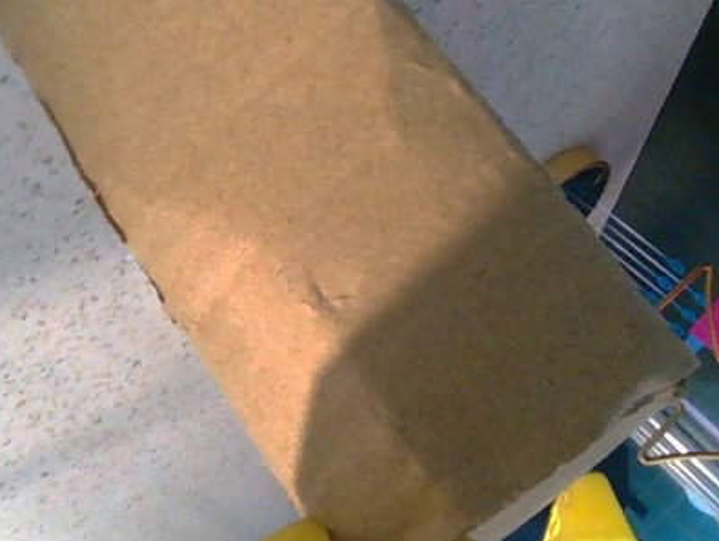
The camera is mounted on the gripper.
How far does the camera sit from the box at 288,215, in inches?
3.8
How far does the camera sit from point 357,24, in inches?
3.9
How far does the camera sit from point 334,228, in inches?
3.7
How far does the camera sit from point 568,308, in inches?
3.3
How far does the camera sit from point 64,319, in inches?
10.3
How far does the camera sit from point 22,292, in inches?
9.3
